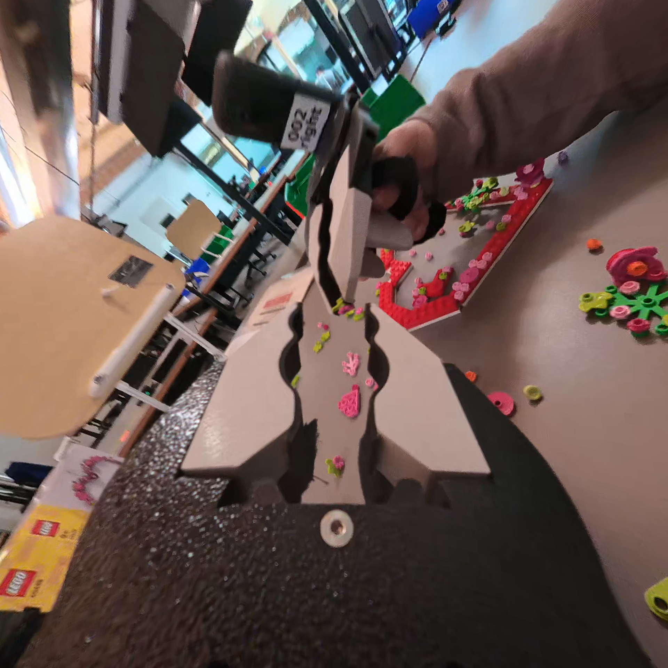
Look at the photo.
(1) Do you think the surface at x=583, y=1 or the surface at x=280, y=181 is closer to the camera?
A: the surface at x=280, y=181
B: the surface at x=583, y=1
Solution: B
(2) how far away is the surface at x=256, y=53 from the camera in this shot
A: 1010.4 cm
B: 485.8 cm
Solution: B
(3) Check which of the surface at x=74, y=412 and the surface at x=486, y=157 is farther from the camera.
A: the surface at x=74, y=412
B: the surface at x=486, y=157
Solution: A
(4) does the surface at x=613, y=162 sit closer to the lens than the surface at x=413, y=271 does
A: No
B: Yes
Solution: B
